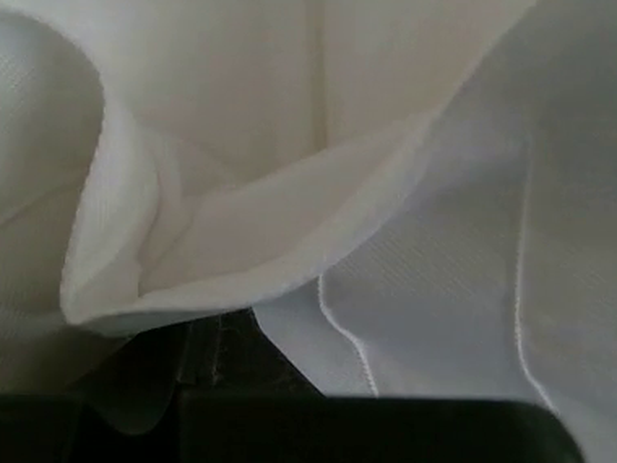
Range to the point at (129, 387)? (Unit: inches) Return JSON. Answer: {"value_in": 3.2}
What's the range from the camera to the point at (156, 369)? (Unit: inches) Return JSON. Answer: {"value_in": 3.4}
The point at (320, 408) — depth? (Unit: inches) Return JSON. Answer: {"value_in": 1.3}
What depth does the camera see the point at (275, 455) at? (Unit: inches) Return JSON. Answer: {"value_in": 1.3}
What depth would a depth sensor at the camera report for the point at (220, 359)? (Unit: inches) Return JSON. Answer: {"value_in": 3.6}
